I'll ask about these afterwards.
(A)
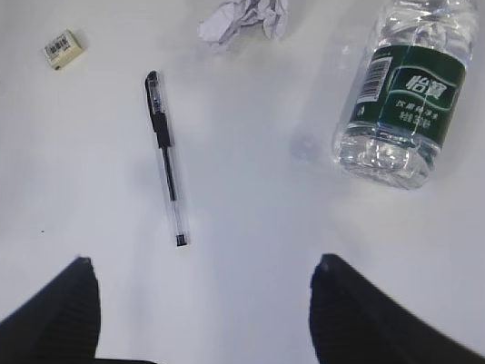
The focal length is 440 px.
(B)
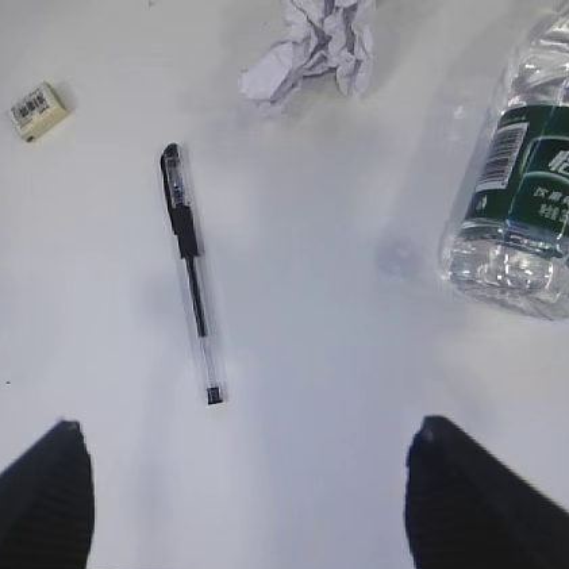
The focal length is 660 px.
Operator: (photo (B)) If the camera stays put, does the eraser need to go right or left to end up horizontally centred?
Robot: Right.
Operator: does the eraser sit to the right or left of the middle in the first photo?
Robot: Left.
